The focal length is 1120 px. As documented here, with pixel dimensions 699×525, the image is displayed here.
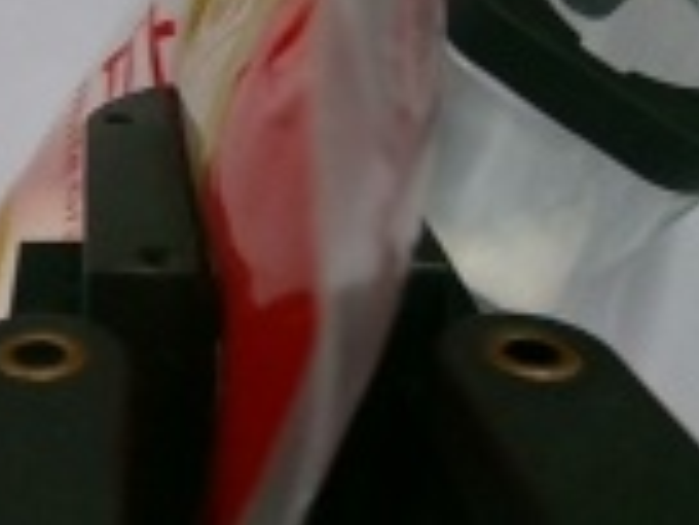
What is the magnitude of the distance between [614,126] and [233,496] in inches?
6.49

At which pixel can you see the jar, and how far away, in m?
(609, 74), 0.229 m

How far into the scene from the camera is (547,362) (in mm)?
81

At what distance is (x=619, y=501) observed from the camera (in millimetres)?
67

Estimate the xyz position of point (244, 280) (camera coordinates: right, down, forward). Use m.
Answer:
(-0.008, 0.001, 0.086)

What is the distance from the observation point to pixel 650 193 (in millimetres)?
241

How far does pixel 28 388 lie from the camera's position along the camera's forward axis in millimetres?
70

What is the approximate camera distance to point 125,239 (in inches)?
3.40

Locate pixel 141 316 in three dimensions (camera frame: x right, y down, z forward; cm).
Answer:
(-1.6, 0.4, 8.3)

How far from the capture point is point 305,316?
0.267 feet

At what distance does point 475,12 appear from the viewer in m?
0.228

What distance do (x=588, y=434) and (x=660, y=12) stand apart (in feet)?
0.716

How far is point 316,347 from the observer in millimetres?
81
